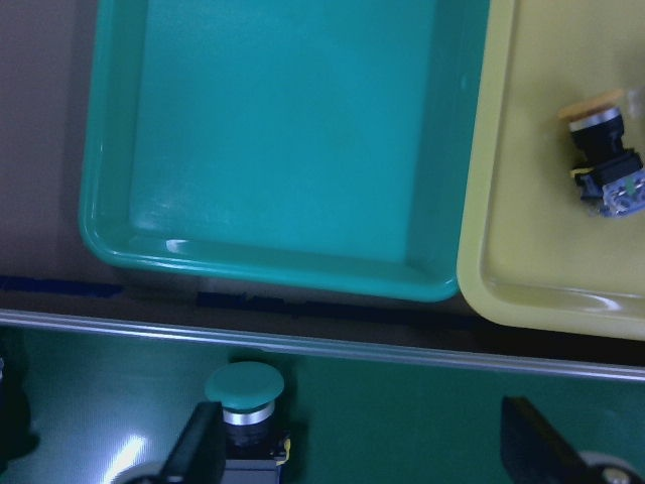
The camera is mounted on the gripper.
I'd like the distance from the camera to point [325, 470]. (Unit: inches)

10.2

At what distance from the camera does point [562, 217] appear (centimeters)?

31.1

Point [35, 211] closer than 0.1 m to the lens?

nope

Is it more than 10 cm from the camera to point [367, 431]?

yep

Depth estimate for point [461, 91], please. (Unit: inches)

11.9

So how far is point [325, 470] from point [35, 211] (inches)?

9.9

